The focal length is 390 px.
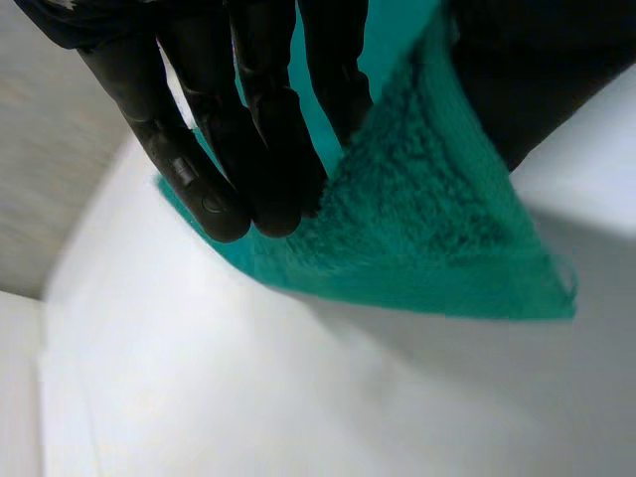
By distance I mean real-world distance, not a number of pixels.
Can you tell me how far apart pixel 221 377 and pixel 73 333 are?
0.965 ft

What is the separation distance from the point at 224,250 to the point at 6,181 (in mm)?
448

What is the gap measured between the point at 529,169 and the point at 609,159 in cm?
2.5

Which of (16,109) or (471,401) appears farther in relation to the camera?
(16,109)

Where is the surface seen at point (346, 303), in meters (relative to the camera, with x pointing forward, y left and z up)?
(0.182, -0.013, -0.029)

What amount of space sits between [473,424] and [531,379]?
2.4 cm

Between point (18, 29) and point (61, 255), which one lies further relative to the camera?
point (61, 255)

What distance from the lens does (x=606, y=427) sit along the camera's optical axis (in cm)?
10.8

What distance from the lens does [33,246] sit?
0.572 metres

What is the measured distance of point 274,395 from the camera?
190mm

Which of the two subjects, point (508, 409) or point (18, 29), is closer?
point (508, 409)

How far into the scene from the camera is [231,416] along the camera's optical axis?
0.669 ft

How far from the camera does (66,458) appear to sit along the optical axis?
12.48 inches

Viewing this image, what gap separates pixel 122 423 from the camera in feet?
0.902

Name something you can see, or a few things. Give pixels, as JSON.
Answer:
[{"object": "lifted green towel", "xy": [437, 249]}]

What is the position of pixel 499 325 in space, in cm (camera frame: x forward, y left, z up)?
(13.5, -6.3, -2.9)

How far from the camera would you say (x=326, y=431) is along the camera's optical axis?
0.163 metres

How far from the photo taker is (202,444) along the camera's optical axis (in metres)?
0.211
